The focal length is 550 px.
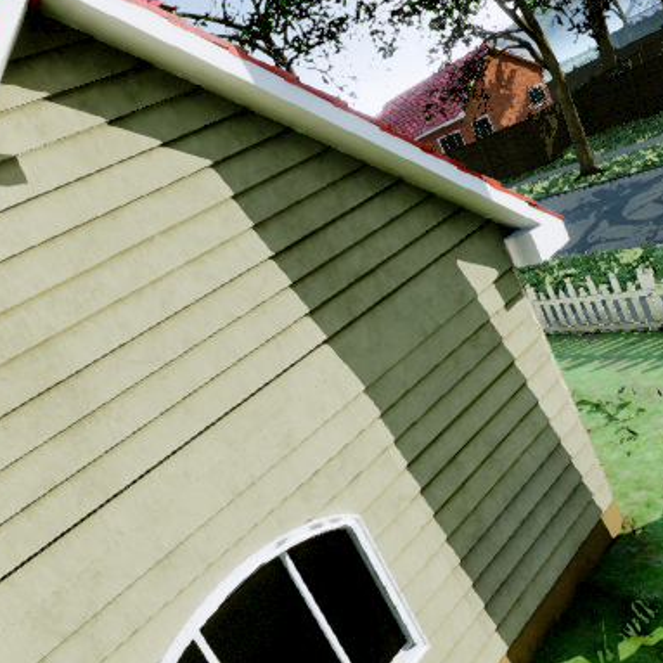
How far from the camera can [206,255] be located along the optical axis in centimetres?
367

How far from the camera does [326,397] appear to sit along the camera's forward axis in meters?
4.14

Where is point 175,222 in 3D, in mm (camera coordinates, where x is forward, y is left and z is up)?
(3532, 1029, 720)

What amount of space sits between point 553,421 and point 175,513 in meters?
3.82

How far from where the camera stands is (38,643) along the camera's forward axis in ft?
9.85

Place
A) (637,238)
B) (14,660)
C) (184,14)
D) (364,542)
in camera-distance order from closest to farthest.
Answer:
(14,660) → (364,542) → (637,238) → (184,14)

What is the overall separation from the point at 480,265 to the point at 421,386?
131 centimetres

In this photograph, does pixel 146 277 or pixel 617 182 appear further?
pixel 617 182

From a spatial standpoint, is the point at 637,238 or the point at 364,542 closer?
the point at 364,542

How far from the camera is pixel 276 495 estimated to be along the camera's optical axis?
3.87 metres

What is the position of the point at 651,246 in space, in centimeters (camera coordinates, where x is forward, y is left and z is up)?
(1299, -713, 194)

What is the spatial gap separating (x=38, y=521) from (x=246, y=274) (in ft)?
6.46

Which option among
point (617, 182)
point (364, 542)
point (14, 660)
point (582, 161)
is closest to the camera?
point (14, 660)

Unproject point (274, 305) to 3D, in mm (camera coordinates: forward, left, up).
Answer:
(3945, 420, 192)

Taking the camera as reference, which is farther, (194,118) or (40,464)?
(194,118)

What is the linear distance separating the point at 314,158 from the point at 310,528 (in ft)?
8.98

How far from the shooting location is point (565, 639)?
5.37m

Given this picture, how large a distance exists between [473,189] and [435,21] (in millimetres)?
38975

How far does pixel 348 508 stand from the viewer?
13.8ft

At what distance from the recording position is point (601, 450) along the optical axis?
24.4ft

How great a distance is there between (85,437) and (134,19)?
2492mm

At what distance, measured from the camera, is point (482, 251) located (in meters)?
5.20

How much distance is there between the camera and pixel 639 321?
10.2 m
